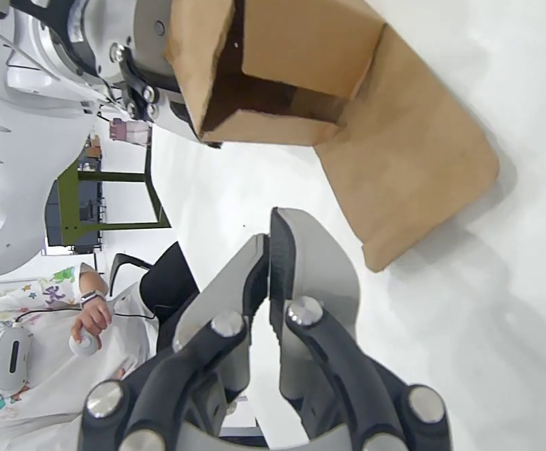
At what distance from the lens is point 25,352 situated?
778mm

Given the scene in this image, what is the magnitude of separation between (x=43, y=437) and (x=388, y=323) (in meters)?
0.959

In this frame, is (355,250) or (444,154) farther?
(355,250)

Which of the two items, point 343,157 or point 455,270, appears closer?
point 455,270

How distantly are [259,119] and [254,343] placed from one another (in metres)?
0.237

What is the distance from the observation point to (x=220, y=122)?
160 millimetres

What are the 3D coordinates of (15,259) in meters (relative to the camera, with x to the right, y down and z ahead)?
(-0.352, 0.046, 0.427)

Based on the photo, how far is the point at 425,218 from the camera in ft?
0.475

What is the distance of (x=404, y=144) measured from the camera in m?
0.153

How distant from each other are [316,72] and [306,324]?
0.412 ft

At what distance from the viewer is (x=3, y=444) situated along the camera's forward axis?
709 millimetres

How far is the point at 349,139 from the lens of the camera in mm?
184

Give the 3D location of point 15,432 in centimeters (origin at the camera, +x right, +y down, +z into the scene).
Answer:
(-62.3, 50.0, 72.8)

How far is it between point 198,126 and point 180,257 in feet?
2.449

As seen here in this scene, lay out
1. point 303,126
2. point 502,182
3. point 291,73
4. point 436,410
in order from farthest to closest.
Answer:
1. point 303,126
2. point 291,73
3. point 502,182
4. point 436,410

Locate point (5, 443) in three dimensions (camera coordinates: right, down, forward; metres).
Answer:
(-0.638, 0.519, 0.711)

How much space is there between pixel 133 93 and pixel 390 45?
146 millimetres

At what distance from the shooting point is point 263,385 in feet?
1.036

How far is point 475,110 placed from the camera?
0.124 m

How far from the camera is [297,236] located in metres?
0.099

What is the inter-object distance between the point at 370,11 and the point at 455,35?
0.155 feet

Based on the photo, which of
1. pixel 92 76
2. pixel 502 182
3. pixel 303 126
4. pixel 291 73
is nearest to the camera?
pixel 502 182

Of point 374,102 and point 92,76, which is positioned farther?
point 92,76
